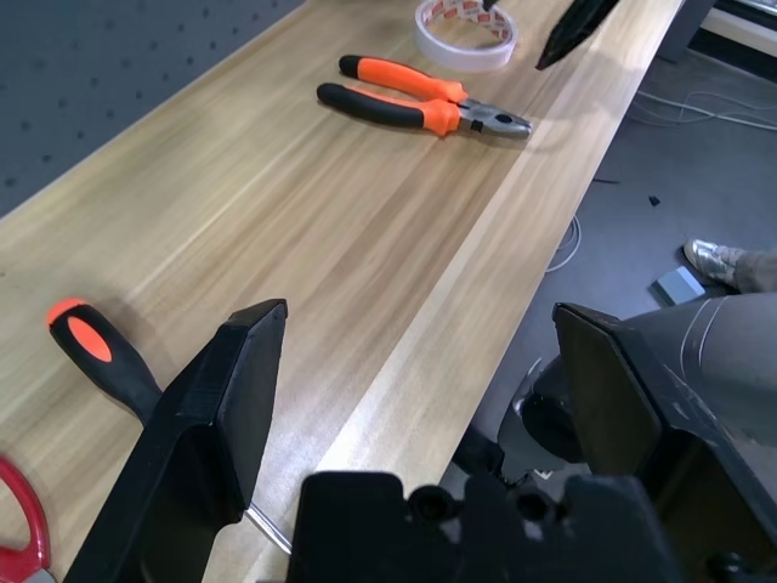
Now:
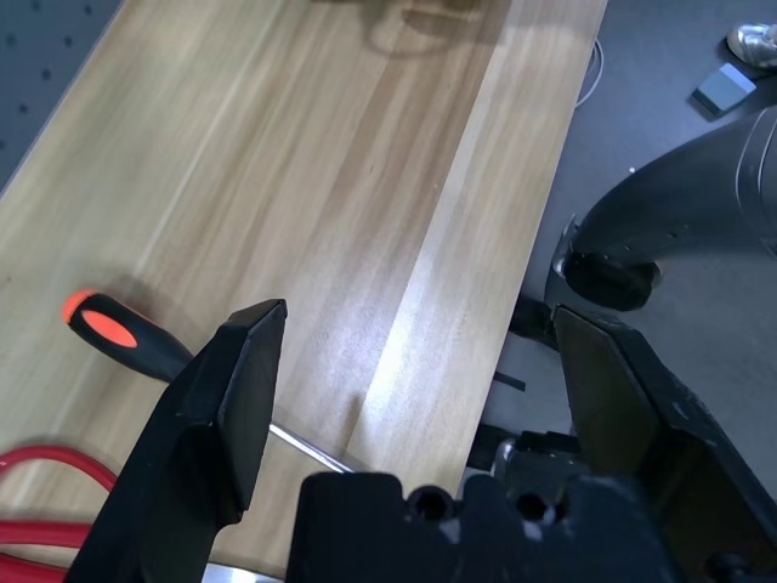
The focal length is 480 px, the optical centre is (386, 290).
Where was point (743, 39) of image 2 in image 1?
[697, 251]
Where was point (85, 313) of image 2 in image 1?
[70, 319]
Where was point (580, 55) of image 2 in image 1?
[565, 215]
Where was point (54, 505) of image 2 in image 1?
out of view
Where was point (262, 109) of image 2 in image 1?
[289, 190]
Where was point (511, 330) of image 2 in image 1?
[458, 464]
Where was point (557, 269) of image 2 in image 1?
[516, 407]
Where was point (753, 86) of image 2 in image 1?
[703, 291]
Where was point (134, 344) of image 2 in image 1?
[108, 359]
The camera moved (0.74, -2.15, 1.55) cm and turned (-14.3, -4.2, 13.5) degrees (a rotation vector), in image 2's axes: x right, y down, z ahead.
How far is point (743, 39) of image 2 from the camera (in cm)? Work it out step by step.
Same point in image 1: (697, 251)
Lens distortion: small
Without the rotation = (697, 251) rotated by (14.3, 4.2, -13.5) degrees = (741, 32)
Shift in y = 32 − 39 = -7 px, too small to triangulate
Depth ≈ 91.3 cm
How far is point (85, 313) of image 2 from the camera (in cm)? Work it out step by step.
Same point in image 1: (70, 319)
Lens distortion: small
Without the rotation = (70, 319) rotated by (14.3, 4.2, -13.5) degrees = (120, 267)
Shift in y = 267 − 313 = -46 px
Pixels from centre = 267 − 290 = -23 px
Depth = (focal length × move down − pixels from centre × move ahead) / shift = (480 × (-2.15) − (-23) × 1.55) / (-46) = (-1032 − (-35.65)) / (-46) = -996.35 / (-46) = 21.7 cm
